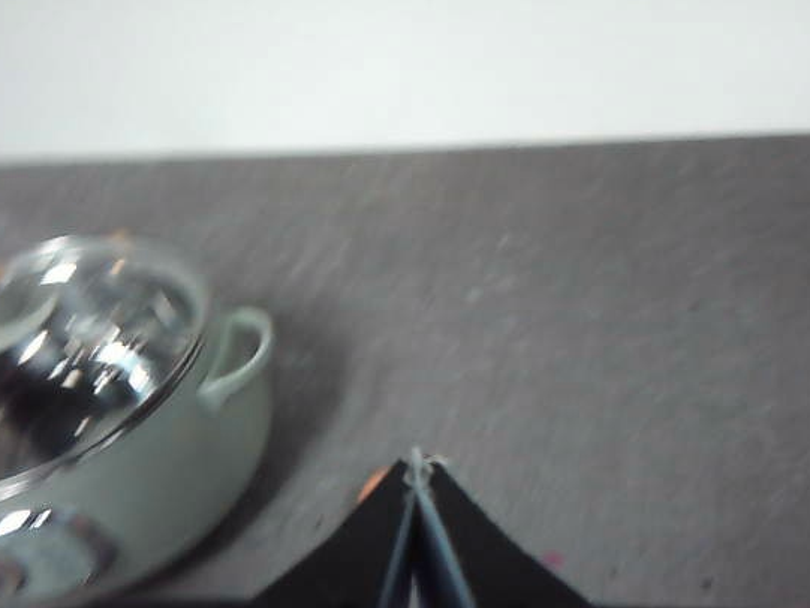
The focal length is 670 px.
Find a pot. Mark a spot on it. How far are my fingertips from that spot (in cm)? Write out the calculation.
Where the fingertips would meet: at (423, 474), depth ≈ 13.4 cm
Pot: at (104, 406), depth ≈ 51.0 cm
Ahead = object depth - fingertip depth = 51.0 - 13.4 = 37.6 cm
Right of the fingertips ≈ -24.0 cm
Down from the fingertips ≈ 2.1 cm
Straight-line distance = √(ahead² + right² + down²) = √(37.6² + (-24.0)² + 2.1²) = 44.7 cm
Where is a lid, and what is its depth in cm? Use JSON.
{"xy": [60, 339], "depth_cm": 48.4}
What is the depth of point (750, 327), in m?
0.522
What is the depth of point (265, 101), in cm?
81.0
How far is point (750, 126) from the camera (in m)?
0.705
